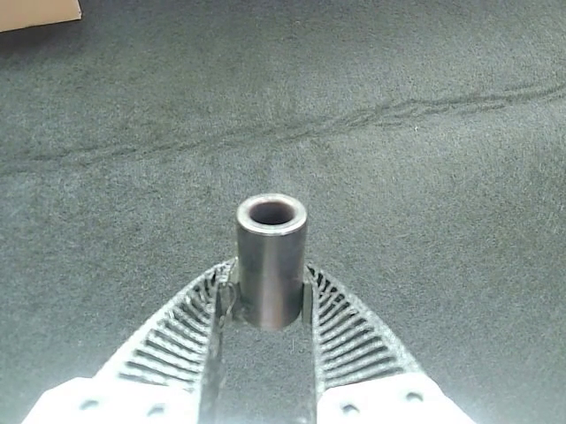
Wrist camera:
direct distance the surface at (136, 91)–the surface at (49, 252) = 4.3 inches
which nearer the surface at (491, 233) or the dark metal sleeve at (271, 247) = The dark metal sleeve at (271, 247)
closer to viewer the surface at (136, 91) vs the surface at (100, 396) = The surface at (100, 396)
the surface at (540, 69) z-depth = 11.9 inches
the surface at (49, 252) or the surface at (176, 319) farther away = The surface at (49, 252)
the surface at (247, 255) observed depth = 4.2 inches
